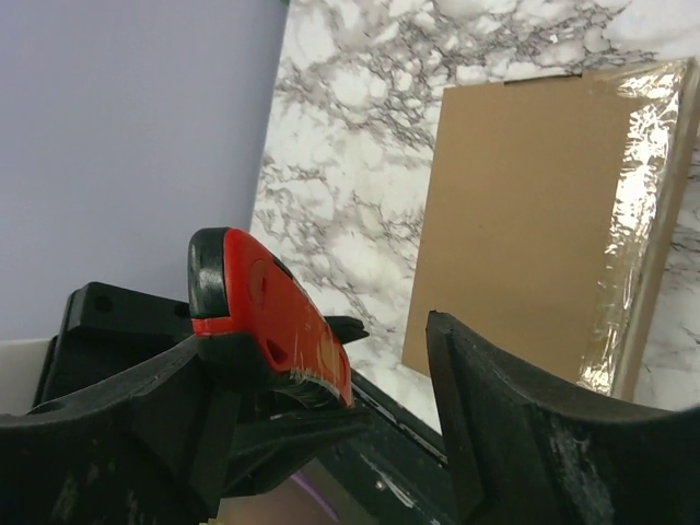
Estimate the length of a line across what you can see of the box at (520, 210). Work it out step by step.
Real span ≈ 18.5 cm
Edges: (428, 196), (670, 234)
Apparent span = √((670 − 428)² + (234 − 196)²) = 245 px
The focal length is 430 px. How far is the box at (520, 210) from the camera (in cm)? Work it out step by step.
Distance = focal length × real span ÷ apparent span = 430 × 18.5 ÷ 245 = 32.5 cm
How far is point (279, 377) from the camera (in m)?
0.114
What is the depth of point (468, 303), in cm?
36.2
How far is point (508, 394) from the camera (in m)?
0.075
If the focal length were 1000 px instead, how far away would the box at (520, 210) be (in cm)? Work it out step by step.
Distance = focal length × real span ÷ apparent span = 1000 × 18.5 ÷ 245 = 75.5 cm
